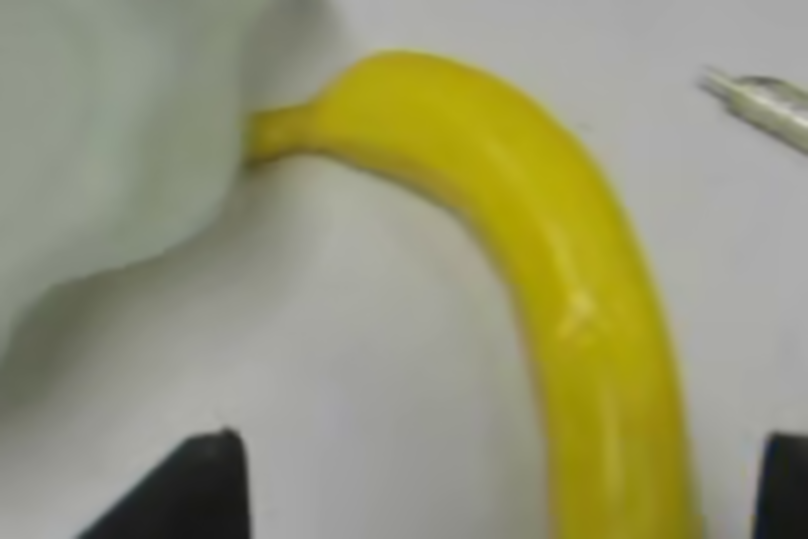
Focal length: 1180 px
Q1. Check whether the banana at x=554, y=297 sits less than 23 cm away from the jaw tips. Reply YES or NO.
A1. YES

